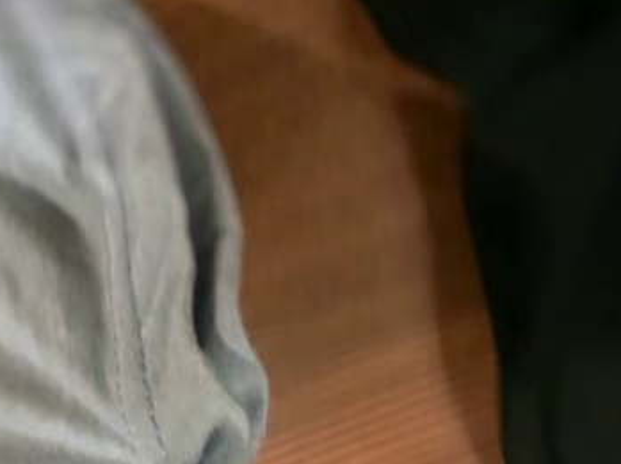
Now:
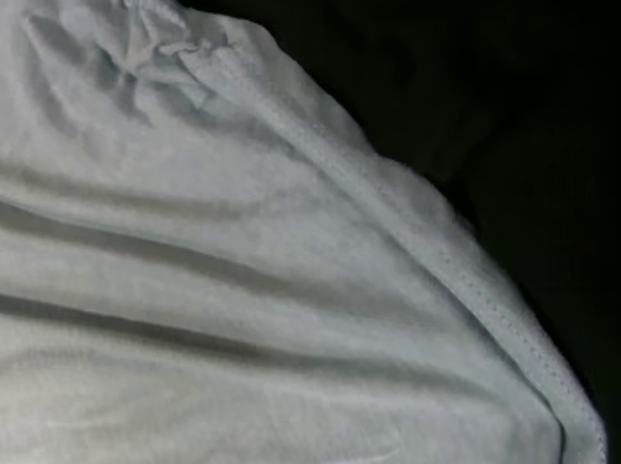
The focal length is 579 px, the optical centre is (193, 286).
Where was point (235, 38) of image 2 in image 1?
out of view
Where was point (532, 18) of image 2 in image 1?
out of view
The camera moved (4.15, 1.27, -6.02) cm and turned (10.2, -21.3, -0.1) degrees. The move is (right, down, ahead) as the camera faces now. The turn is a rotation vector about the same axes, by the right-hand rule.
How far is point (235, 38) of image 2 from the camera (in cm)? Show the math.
Same point in image 1: out of view, so can't triangulate
Depth by eye ≈ 21.1 cm
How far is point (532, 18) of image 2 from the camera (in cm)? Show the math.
Same point in image 1: out of view, so can't triangulate
Depth by eye ≈ 14.5 cm
